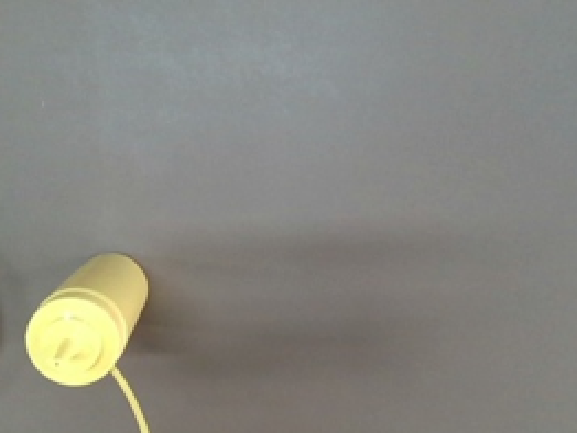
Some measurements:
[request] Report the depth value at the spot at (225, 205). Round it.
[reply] 55cm.
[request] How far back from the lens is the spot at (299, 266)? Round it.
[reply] 57cm.
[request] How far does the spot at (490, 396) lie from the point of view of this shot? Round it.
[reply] 59cm.
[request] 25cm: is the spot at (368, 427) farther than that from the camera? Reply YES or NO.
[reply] YES.
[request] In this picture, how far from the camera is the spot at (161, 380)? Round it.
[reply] 57cm.
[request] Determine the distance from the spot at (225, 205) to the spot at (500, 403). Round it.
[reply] 32cm.
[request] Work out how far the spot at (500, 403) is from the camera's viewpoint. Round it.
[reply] 60cm.
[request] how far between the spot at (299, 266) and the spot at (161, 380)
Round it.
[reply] 17cm.
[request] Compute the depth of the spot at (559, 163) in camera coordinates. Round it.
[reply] 57cm.
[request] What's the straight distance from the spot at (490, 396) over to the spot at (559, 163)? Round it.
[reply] 22cm.
